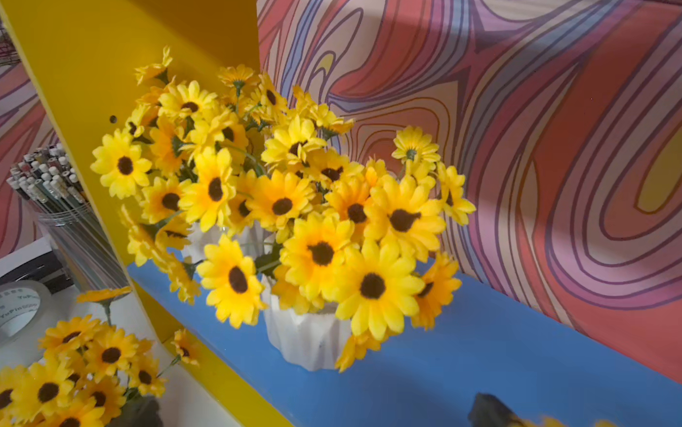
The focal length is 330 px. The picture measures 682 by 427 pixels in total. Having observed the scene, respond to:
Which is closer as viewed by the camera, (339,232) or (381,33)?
(339,232)

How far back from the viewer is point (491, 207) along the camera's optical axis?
50.0 centimetres

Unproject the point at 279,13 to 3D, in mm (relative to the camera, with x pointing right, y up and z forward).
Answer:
(-104, 307, 548)

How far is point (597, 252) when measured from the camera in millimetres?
450

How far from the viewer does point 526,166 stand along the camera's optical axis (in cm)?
45.2

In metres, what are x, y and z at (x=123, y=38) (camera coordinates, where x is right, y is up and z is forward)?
(-0.163, 0.121, 0.238)

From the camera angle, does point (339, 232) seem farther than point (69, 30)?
No

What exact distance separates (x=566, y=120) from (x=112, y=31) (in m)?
0.463

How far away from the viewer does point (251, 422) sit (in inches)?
13.40

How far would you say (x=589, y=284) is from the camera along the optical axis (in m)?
0.470

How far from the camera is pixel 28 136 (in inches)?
19.22

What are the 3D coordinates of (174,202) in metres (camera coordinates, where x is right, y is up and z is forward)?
(-0.108, 0.006, 0.205)

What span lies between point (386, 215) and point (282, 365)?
0.164 m

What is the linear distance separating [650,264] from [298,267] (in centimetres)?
48.2

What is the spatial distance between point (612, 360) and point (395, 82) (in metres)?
0.387

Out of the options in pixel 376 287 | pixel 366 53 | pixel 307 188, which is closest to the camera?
pixel 376 287

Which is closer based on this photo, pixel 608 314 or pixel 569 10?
pixel 569 10

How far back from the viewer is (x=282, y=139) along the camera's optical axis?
19.9 centimetres

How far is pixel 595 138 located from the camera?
0.400 meters

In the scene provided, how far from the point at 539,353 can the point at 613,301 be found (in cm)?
26.4

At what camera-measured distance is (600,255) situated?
449 millimetres

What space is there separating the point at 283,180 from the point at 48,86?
0.177 meters

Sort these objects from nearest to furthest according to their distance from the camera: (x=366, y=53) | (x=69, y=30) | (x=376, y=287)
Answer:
1. (x=376, y=287)
2. (x=69, y=30)
3. (x=366, y=53)
